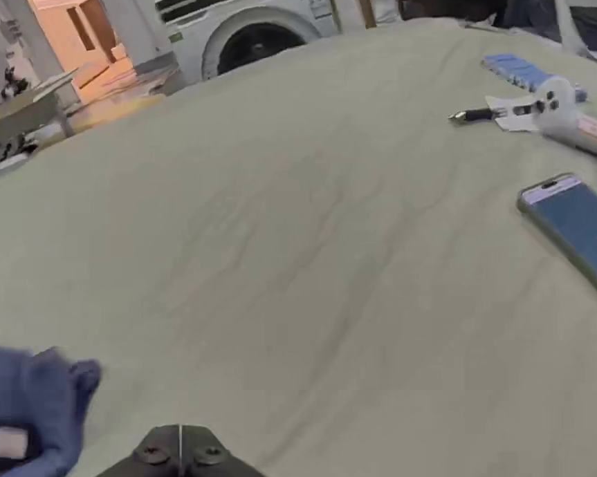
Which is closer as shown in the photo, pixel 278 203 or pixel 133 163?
pixel 278 203

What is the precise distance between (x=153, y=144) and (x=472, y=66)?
0.56m

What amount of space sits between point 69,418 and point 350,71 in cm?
69.0

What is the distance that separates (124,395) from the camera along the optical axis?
0.770 feet

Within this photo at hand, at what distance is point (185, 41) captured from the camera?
4.025 ft

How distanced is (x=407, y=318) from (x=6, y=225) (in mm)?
651

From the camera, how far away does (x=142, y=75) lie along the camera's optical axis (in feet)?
16.95

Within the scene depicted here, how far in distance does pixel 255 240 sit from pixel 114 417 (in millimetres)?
188

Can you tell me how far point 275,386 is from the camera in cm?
22.5

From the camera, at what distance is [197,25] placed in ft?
3.93

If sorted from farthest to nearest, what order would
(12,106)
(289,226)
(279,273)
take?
(12,106) → (289,226) → (279,273)

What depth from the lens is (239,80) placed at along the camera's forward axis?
0.90m

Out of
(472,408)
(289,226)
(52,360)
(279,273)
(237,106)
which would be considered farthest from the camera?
(237,106)

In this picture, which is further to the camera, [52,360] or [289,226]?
[289,226]

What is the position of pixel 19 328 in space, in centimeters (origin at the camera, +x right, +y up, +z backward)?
(-26.9, -9.0, -31.0)

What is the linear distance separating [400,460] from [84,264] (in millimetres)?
359

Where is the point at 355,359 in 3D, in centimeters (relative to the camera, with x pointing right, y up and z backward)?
(3.6, -7.1, -22.9)

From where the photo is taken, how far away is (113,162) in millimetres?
641

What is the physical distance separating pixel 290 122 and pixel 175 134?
9.33 inches

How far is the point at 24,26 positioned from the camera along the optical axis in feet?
14.94

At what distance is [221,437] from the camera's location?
202 mm

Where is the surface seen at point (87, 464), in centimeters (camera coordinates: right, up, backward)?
(-12.2, -14.3, -19.2)

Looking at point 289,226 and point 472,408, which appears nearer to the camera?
point 472,408
